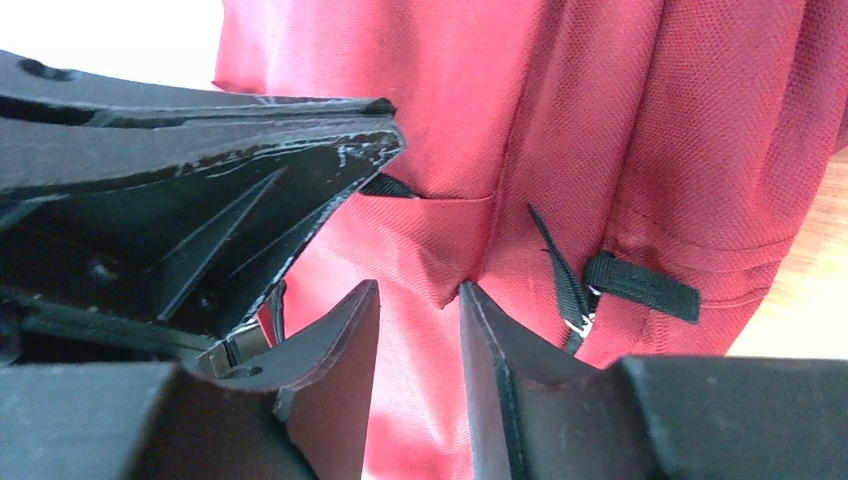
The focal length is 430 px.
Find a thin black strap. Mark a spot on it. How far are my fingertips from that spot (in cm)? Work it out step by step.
Where the fingertips would meet: at (402, 289), depth ≈ 14.9 cm
Thin black strap: at (616, 277), depth ≈ 13.0 cm
Forward = object depth − fingertip depth = 13.0 − 14.9 = -1.9 cm
Right of the fingertips ≈ 6.6 cm
Down from the fingertips ≈ -0.6 cm
Straight-line distance = √(forward² + right² + down²) = √((-1.9)² + 6.6² + (-0.6)²) = 6.9 cm
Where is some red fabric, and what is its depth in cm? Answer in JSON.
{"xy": [637, 114], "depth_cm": 11.8}
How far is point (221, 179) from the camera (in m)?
0.098
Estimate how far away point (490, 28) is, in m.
0.117
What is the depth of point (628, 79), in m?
0.112
